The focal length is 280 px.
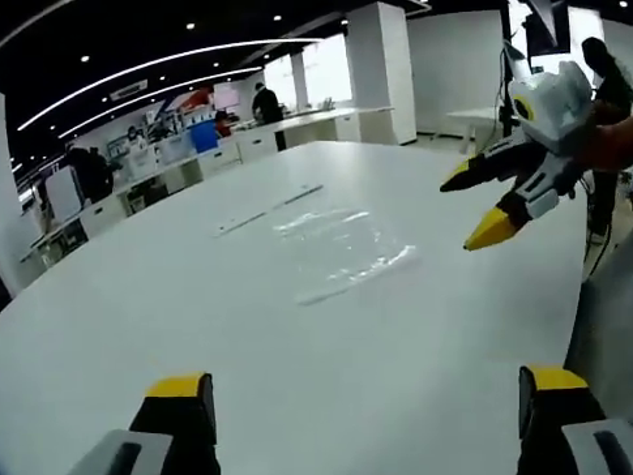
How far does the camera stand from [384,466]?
0.456ft

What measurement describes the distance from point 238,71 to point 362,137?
184.86 inches

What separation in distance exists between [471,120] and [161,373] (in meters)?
2.119

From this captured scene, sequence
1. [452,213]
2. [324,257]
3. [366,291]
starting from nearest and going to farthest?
[366,291] → [324,257] → [452,213]

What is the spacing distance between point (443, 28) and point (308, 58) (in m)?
3.095

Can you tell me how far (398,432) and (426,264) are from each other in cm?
22.1

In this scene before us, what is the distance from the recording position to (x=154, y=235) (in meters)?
0.639

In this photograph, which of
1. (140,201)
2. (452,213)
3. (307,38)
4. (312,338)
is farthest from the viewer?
(307,38)

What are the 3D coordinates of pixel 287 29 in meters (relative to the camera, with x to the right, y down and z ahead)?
(-0.808, -4.321, 4.555)

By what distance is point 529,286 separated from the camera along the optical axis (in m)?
0.247

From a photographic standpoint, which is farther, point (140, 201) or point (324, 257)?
point (140, 201)

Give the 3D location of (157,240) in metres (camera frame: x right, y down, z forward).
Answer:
(-0.396, 0.005, 0.599)

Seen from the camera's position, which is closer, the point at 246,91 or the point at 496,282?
the point at 496,282

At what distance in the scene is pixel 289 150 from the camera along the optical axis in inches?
48.91

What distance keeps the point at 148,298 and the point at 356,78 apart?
15.858ft

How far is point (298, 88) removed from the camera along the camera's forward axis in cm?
593.1

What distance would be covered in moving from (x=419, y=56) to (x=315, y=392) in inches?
212.14

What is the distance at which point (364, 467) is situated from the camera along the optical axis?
142 mm

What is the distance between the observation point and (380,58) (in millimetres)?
3618

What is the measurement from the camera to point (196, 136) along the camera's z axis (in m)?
2.233

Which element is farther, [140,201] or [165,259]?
[140,201]

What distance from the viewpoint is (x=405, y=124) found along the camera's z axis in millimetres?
4045

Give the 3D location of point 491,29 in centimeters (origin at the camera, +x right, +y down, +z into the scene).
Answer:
(256.8, -340.9, 276.9)
